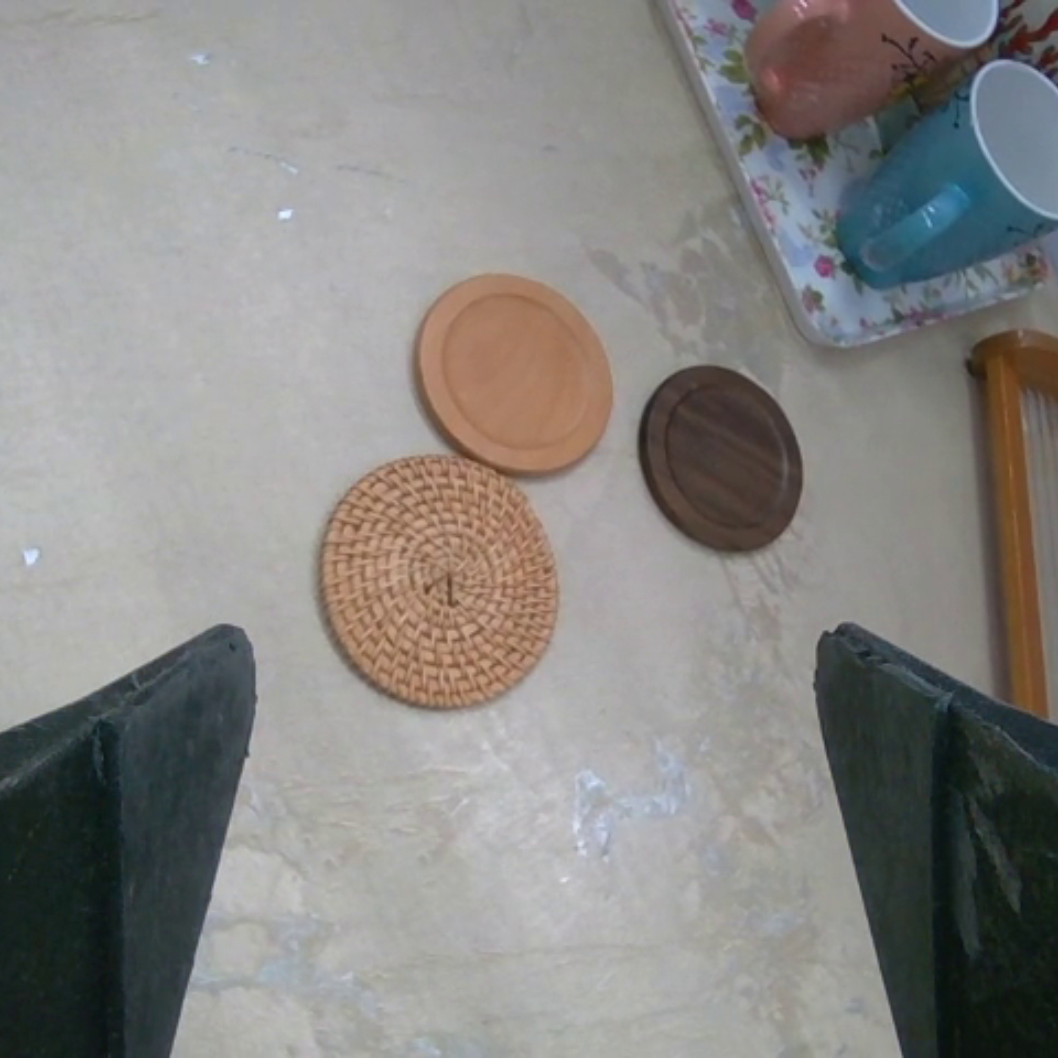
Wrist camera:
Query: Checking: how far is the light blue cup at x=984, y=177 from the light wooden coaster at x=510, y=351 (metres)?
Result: About 0.225 metres, straight-line.
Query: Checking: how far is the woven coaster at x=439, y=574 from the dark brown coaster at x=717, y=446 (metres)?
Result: About 0.153 metres, straight-line.
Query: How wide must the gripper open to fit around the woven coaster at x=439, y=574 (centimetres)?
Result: Maybe 9.5 centimetres.
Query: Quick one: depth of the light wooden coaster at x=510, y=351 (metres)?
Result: I'd say 0.408 metres.
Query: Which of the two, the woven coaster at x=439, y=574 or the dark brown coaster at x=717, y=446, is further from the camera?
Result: The dark brown coaster is further.
